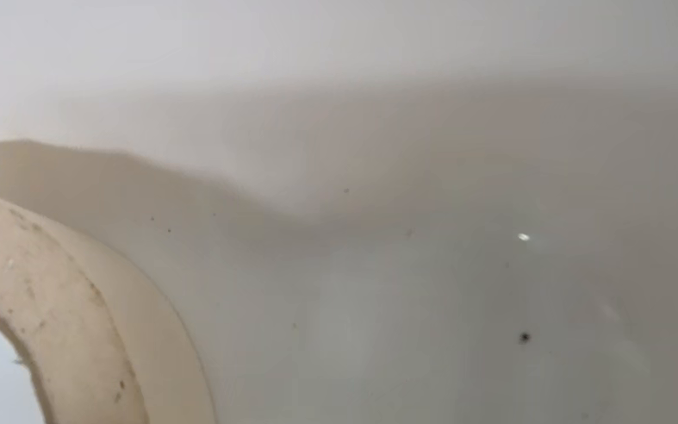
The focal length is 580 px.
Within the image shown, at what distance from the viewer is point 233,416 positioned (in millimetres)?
125

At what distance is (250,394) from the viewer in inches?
4.94

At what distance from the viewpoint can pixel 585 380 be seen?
0.394 feet

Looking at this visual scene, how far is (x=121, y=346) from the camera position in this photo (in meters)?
0.093

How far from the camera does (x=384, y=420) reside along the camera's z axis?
123 millimetres

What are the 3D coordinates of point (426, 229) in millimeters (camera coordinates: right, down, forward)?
(16, 4, 127)

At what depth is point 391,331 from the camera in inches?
4.93

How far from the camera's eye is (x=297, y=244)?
0.127 meters

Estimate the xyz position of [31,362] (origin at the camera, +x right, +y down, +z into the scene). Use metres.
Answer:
(-0.055, 0.025, 0.092)

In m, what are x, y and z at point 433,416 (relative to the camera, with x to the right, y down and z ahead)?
(0.018, 0.039, 0.122)

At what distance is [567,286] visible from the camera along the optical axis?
0.124 metres

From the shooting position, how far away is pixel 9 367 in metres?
0.126

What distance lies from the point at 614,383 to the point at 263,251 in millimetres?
69

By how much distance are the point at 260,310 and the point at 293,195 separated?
0.025 m

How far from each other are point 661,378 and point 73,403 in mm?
105
